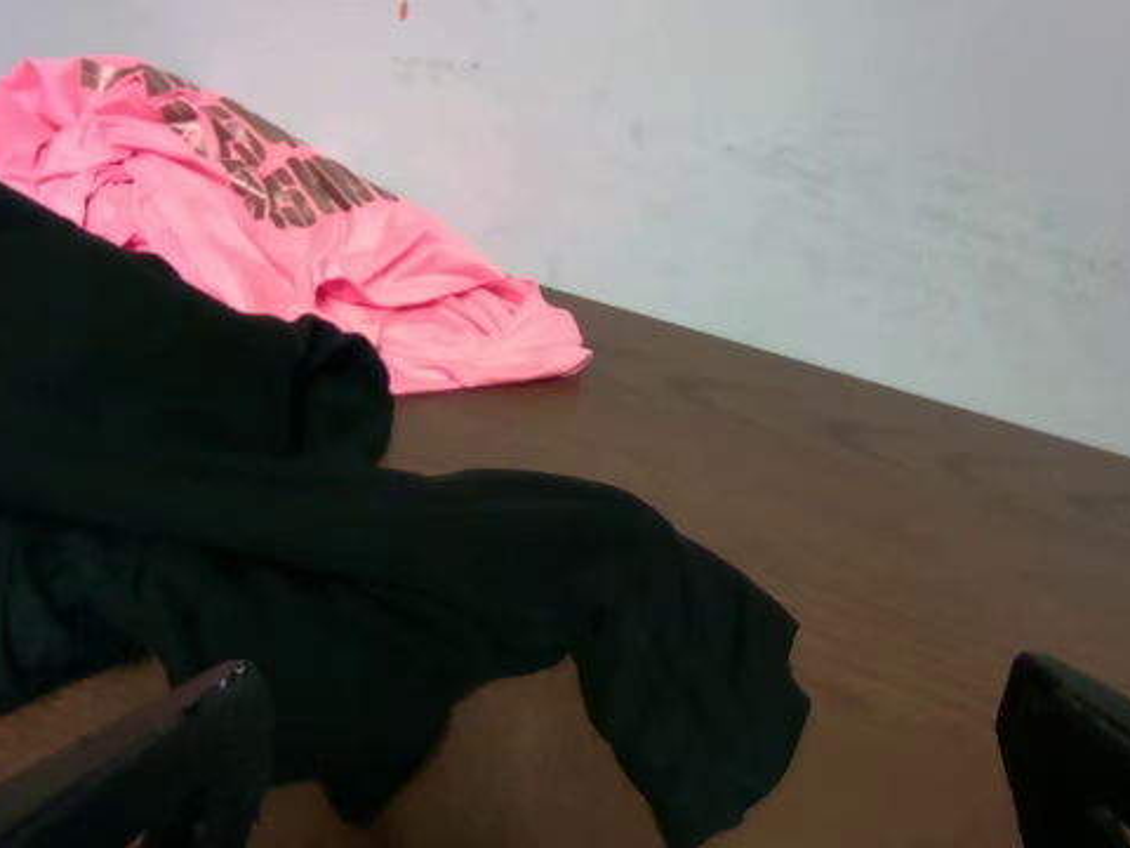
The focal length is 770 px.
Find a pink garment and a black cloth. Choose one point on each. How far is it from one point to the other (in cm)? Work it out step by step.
Pink garment: at (130, 149), depth ≈ 48.2 cm
Black cloth: at (130, 495), depth ≈ 22.8 cm
Offset in the image plane ≈ 25.7 cm
Depth offset = 48.2 − 22.8 = 25.4 cm
Straight-line distance = √(offset in the image plane² + depth offset²) = √(25.7² + 25.4²) = 36.1 cm
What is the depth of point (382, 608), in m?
0.249
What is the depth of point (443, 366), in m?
0.458
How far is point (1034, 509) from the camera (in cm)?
53.0
